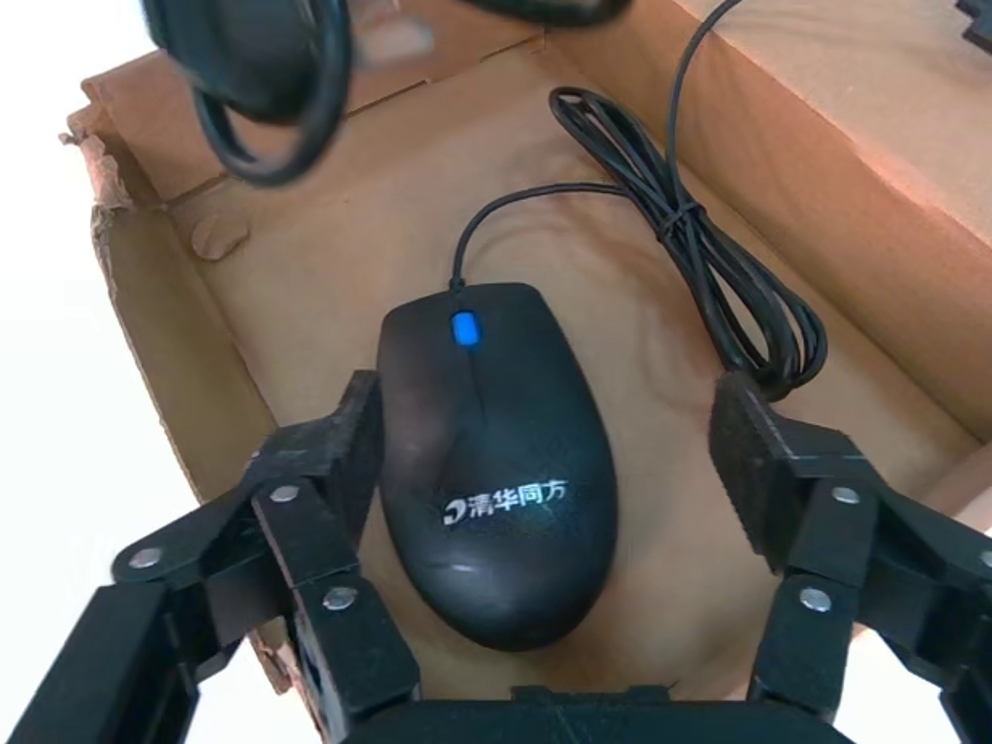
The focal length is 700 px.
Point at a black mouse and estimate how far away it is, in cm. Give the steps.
Location: (496, 477)
Opposite edges: (453, 291), (535, 646)
Apparent size = √((535 - 453)² + (646 - 291)²) = 364 px
Actual size ≈ 10.0 cm
Distance from the camera = focal length × actual size / apparent size = 700 × 10.0 / 364 = 19.2 cm
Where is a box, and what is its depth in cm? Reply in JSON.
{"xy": [942, 189], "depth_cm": 18.6}
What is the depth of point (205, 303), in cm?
22.9
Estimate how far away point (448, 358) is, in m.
0.193
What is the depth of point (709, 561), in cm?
19.7
